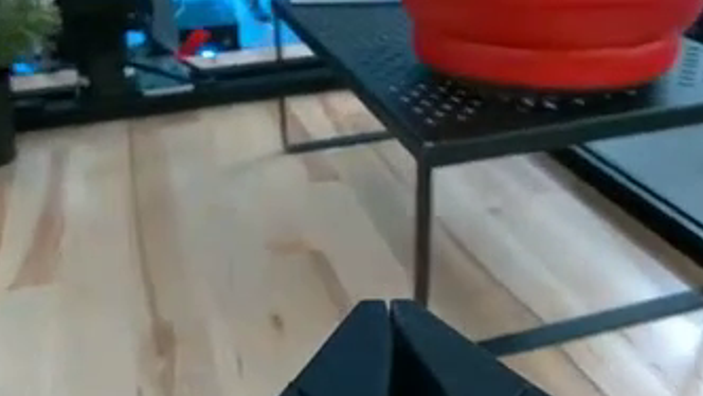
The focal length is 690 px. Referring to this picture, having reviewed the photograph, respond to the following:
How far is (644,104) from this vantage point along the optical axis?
33.6 cm

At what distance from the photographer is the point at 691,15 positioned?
0.322 metres

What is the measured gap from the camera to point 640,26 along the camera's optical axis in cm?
30.6

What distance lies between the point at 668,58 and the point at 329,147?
0.341 meters

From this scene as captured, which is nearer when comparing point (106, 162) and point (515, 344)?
point (515, 344)

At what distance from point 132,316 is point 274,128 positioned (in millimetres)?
300

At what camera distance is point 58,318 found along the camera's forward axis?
41.2 cm

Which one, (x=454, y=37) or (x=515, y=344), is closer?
(x=454, y=37)

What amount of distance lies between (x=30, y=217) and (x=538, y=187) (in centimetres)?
39.8

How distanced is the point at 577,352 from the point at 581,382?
2.3 cm

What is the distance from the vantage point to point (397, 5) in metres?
0.527

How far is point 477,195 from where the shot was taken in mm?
543

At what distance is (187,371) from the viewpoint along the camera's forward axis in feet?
1.214

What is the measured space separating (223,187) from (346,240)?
133mm

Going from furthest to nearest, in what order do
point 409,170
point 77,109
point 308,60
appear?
point 308,60 → point 77,109 → point 409,170

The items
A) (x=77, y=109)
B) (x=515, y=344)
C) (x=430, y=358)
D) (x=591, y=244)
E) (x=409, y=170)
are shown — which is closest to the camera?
(x=430, y=358)

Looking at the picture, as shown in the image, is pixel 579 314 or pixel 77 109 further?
pixel 77 109

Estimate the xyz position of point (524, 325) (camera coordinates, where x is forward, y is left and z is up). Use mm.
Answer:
(402, -100, -74)

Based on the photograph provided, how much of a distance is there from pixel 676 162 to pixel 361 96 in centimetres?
242.2

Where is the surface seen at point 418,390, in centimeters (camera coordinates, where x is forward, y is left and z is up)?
(8.2, -0.8, -2.3)

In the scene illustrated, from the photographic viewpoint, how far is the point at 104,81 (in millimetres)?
685

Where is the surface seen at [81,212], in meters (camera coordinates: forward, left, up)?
(0.528, 0.209, -0.012)

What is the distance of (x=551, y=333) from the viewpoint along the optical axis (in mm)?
395
